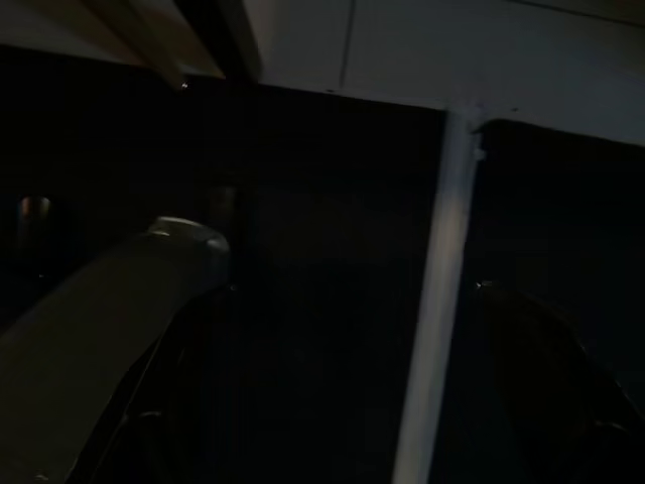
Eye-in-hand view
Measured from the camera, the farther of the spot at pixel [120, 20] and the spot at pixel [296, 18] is the spot at pixel [296, 18].
